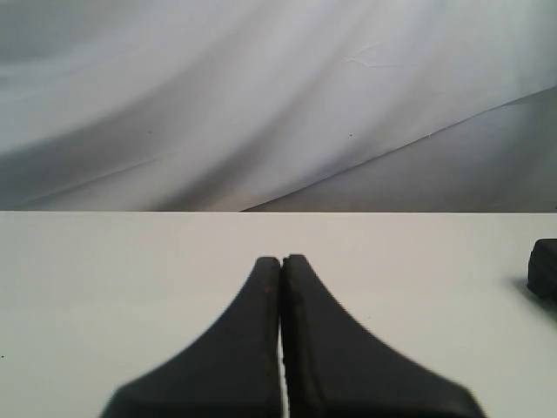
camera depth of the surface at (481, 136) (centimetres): 94.7
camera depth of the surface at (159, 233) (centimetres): 64.2
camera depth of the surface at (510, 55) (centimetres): 88.4
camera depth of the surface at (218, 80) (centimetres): 88.6
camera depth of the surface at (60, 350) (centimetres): 42.0
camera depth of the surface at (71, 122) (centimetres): 90.0
